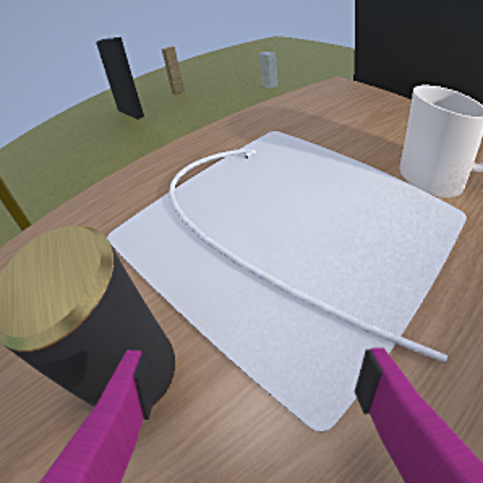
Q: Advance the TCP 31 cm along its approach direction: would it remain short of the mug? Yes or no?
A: no
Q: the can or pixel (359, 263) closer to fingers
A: the can
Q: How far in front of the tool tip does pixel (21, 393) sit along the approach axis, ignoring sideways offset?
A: 6.5 cm
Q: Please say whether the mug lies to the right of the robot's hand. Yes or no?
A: yes
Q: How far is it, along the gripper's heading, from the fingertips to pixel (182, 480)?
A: 1.1 cm
